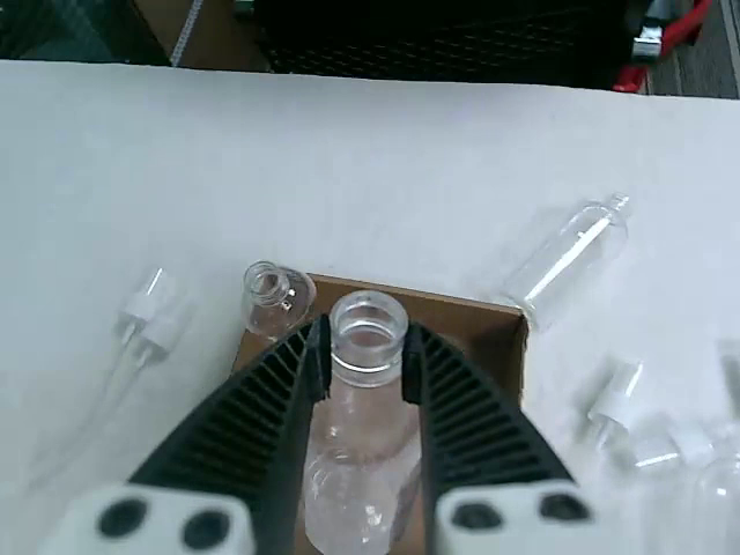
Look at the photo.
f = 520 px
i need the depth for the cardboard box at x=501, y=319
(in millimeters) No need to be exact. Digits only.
296
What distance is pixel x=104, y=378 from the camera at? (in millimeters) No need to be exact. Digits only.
354
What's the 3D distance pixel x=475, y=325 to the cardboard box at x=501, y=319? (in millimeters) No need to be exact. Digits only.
17
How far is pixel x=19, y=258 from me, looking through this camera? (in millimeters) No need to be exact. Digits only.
408
